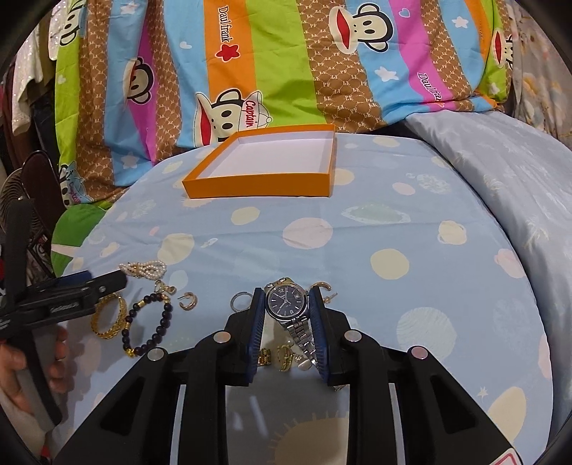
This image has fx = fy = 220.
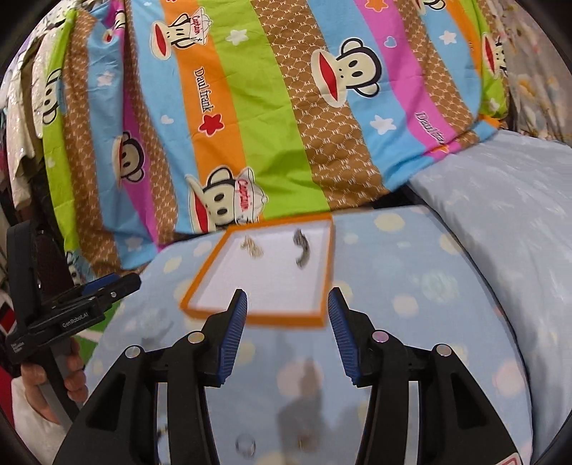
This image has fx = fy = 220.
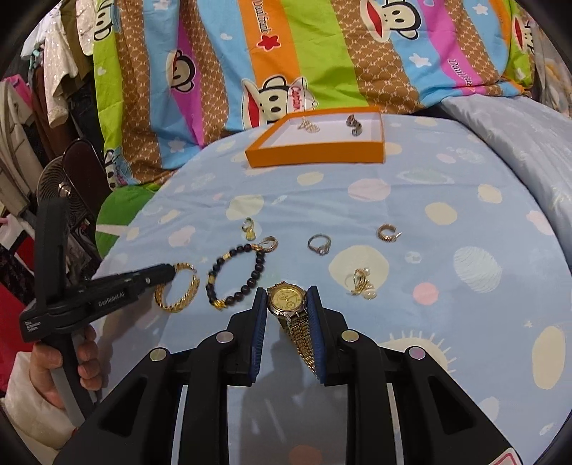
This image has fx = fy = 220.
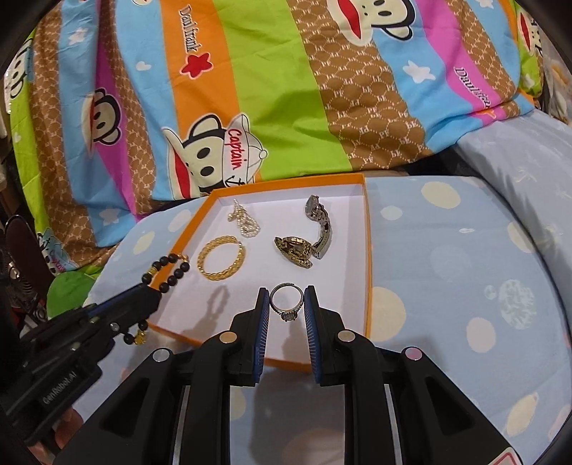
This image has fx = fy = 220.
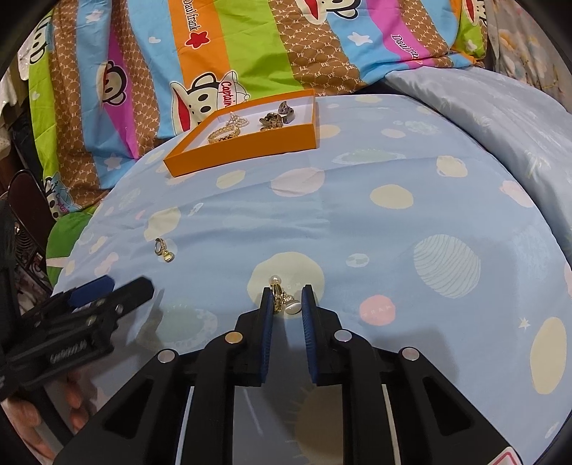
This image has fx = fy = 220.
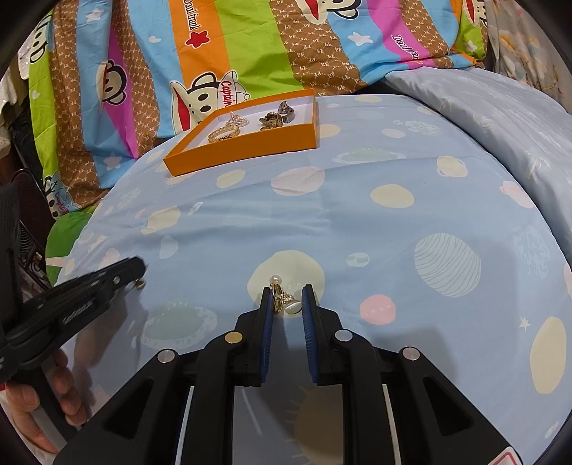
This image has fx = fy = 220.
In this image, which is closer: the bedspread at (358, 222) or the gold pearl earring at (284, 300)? gold pearl earring
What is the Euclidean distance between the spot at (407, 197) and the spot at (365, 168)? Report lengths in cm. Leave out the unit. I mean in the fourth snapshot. 12.1
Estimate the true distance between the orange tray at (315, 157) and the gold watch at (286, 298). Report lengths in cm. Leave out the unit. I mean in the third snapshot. 22.9
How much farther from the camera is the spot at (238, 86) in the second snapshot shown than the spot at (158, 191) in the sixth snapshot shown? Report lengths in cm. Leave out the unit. 20.7
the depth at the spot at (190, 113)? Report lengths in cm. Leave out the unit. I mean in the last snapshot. 46.3
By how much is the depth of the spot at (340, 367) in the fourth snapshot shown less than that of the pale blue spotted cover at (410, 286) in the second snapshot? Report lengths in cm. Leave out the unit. 17.2
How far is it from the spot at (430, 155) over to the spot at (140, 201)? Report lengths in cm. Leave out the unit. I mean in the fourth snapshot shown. 61.0
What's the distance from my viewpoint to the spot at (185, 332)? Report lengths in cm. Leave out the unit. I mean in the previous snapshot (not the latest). 12.6
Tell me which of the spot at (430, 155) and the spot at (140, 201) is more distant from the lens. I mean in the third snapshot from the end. spot at (140, 201)
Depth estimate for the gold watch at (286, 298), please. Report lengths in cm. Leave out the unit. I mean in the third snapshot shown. 12.0
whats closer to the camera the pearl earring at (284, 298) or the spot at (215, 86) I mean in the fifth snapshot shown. pearl earring at (284, 298)
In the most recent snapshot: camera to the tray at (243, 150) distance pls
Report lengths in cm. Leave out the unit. 24.2
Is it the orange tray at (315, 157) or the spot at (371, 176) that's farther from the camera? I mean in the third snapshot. orange tray at (315, 157)
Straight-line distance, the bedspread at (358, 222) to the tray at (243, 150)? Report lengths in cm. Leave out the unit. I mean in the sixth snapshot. 16.5
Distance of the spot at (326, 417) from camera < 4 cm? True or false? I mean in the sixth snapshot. False.
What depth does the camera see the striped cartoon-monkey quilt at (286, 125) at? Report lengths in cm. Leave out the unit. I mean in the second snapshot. 48.2
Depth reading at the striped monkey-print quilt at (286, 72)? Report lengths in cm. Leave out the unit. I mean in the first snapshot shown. 44.5
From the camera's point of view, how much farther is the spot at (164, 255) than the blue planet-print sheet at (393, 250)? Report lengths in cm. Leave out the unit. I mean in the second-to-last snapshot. 5.0
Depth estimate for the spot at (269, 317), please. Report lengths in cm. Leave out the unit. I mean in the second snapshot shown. 24.2
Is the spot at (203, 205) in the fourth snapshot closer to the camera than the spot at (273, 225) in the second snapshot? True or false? True.
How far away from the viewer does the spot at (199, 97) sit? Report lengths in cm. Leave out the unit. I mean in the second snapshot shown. 48.3
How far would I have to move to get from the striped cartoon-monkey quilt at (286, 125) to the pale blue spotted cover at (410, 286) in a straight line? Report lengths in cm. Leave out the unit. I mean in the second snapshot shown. 44.0
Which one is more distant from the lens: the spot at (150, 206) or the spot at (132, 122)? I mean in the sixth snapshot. spot at (132, 122)
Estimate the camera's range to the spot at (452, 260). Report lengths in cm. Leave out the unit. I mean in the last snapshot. 11.1
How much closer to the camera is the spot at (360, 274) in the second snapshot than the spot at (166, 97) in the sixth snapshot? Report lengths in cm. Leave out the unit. 16.7
